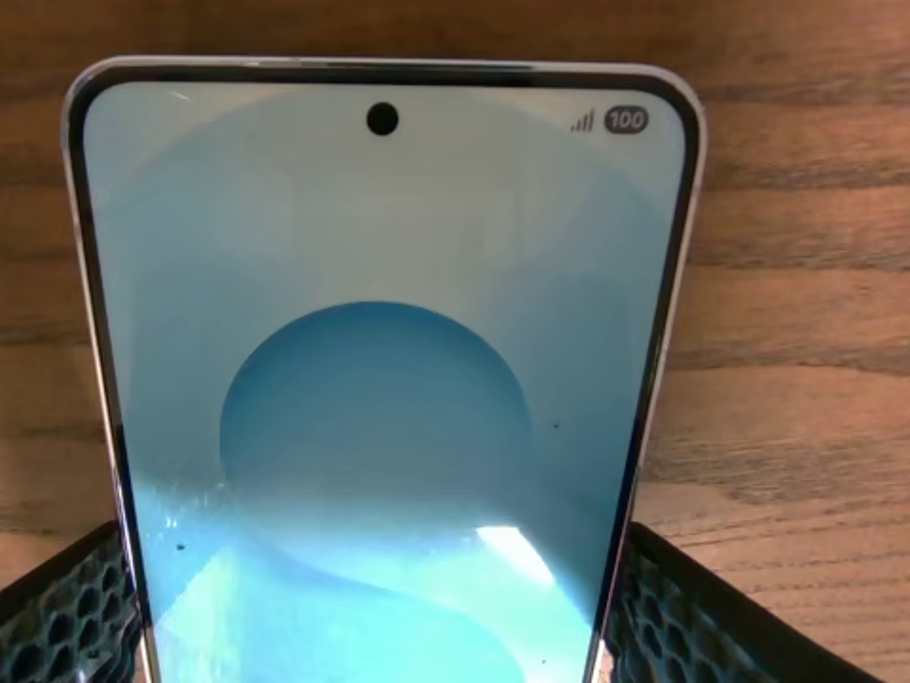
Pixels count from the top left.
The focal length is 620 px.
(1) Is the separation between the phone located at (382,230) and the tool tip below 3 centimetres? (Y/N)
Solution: N
